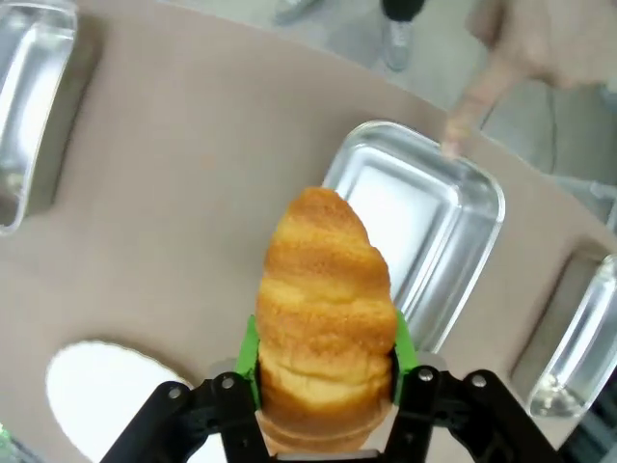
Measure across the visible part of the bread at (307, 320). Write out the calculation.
Real size ≈ 5.0 cm
Endpoints: (254, 316), (397, 329)
Apparent size = √((397 − 254)² + (329 − 316)²) = 144 px
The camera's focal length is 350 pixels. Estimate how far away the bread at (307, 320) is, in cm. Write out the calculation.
Depth = focal length × real size ÷ apparent size = 350 × 5.0 ÷ 144 = 12.2 cm
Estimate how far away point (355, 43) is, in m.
1.054
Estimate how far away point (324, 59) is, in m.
0.245
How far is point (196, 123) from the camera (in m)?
0.253
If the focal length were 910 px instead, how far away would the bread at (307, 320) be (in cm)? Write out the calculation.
Depth = focal length × real size ÷ apparent size = 910 × 5.0 ÷ 144 = 31.6 cm
